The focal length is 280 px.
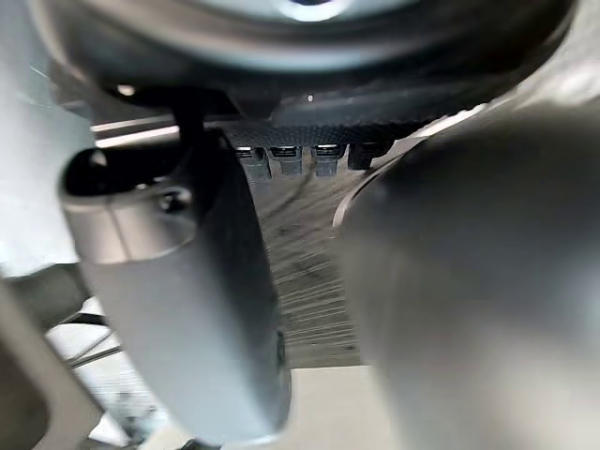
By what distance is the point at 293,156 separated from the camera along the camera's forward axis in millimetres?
110

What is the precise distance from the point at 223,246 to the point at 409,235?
0.232 feet

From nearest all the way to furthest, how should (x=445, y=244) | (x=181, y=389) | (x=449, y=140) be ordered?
(x=181, y=389) → (x=445, y=244) → (x=449, y=140)

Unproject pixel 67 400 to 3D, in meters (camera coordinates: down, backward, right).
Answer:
(0.153, -0.245, -0.210)

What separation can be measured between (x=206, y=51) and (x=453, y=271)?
0.262 ft

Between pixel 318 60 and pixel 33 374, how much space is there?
1.077 feet

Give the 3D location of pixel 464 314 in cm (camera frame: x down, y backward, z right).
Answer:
(2.4, -7.7, 4.3)

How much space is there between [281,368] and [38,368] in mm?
289

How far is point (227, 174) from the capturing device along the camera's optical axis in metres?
0.05

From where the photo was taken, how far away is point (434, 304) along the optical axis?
0.282ft

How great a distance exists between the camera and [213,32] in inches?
1.54

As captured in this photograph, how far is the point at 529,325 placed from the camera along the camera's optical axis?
0.07 m

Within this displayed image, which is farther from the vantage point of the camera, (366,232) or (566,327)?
(366,232)

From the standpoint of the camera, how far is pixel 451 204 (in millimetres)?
90

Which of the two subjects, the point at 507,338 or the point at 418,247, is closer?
the point at 507,338

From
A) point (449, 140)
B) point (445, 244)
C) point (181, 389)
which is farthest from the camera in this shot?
point (449, 140)

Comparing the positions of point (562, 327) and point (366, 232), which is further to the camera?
point (366, 232)

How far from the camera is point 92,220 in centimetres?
4.0

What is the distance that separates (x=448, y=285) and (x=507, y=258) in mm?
17

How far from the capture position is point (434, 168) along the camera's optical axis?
104mm

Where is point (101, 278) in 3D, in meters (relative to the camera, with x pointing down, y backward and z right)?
(0.008, -0.044, -0.032)

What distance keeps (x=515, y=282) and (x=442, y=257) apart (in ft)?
0.06

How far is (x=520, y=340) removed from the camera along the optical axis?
0.07 meters
